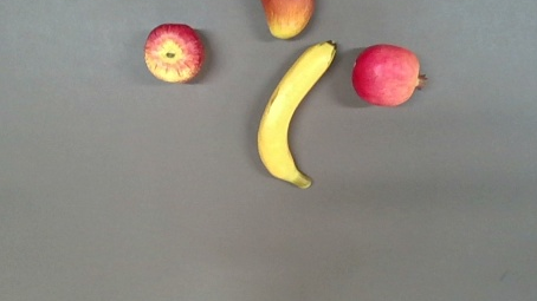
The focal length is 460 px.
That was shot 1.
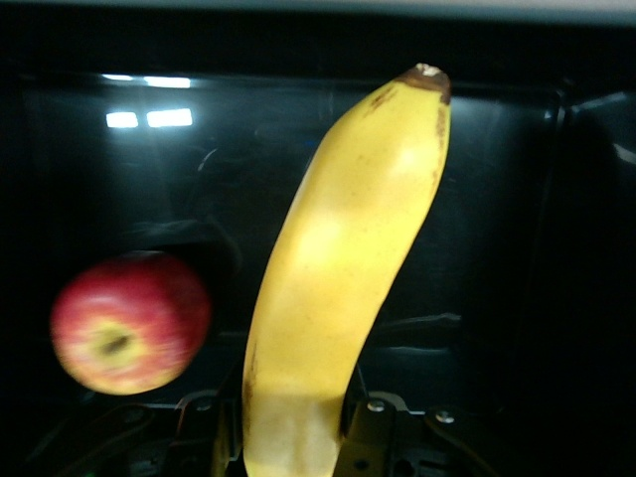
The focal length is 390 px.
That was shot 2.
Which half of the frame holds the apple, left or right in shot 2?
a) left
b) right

a) left

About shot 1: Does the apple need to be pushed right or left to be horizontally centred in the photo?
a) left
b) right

b) right

